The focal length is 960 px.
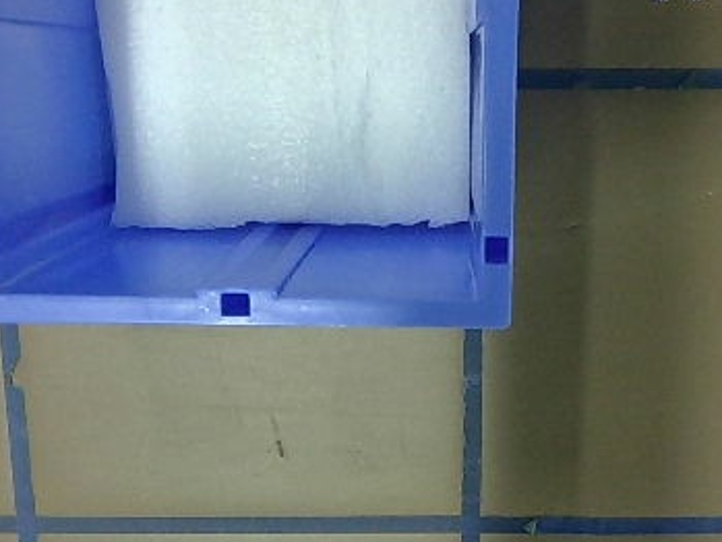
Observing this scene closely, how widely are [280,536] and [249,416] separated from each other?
0.07 meters

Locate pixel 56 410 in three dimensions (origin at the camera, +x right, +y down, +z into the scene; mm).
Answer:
(-159, 73, 522)

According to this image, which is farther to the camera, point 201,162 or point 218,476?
point 218,476

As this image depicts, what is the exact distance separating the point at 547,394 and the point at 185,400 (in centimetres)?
19.0

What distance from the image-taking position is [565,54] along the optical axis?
0.46 metres

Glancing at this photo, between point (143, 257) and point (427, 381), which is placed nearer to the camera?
point (143, 257)

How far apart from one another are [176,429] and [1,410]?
9.2 centimetres

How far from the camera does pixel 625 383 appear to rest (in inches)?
19.46

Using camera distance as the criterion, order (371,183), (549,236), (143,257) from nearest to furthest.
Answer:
(143,257)
(371,183)
(549,236)

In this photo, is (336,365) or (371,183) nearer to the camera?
(371,183)

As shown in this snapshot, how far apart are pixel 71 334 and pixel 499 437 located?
0.752ft

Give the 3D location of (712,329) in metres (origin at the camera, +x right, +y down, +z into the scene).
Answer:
(0.182, 0.031, 0.484)

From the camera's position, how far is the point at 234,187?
455 millimetres

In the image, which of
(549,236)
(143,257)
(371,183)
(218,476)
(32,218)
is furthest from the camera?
(218,476)

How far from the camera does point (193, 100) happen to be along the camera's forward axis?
1.469ft

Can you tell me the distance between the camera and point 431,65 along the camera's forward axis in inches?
17.13

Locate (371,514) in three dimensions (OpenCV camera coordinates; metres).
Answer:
(0.006, 0.131, 0.522)

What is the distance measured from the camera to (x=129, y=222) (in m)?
0.46

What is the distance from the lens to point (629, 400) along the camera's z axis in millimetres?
496

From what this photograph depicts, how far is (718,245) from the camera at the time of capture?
0.47 m

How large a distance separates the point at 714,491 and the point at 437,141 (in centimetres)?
24.4

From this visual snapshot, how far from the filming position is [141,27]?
44.2 cm

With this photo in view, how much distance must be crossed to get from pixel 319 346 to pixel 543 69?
18.1cm
